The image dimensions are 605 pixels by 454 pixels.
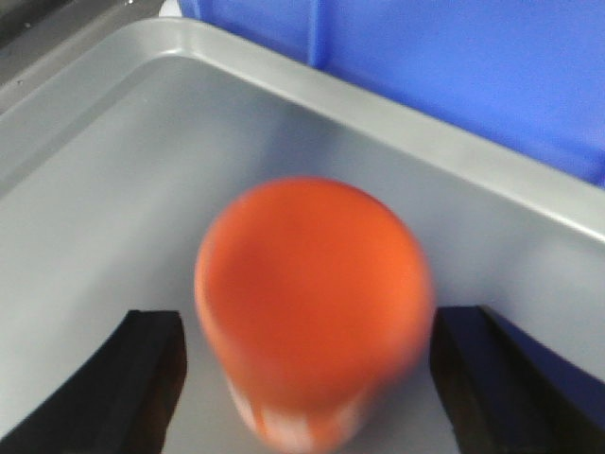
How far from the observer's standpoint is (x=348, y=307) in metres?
0.101

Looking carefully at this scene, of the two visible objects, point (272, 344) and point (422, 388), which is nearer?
point (272, 344)

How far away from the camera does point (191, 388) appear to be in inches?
6.33

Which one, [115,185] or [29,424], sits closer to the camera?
[29,424]

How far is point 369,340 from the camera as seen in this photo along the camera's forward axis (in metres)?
0.097

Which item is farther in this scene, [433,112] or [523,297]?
[433,112]

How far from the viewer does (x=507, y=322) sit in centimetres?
9.9

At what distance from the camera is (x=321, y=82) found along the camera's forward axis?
22.5 centimetres

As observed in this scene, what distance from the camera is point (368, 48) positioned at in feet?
0.691

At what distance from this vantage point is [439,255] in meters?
0.192

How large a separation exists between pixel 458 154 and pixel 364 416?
0.392 ft

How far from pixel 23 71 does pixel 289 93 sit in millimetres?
143

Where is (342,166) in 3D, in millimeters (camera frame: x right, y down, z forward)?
(19, -21, 214)

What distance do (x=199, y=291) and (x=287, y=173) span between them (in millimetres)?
112

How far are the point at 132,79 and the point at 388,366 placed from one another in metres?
0.199

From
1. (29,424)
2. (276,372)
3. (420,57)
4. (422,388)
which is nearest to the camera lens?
(29,424)

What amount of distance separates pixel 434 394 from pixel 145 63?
205 millimetres

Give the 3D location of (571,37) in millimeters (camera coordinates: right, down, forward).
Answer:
(92, -59, 160)

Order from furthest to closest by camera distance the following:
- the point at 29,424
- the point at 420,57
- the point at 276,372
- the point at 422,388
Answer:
the point at 420,57
the point at 422,388
the point at 276,372
the point at 29,424

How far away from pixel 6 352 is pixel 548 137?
8.82 inches

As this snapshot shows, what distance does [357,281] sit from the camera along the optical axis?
0.340 feet

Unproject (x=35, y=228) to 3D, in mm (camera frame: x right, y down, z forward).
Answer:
(-109, 7, 193)

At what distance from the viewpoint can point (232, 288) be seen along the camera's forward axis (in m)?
0.105
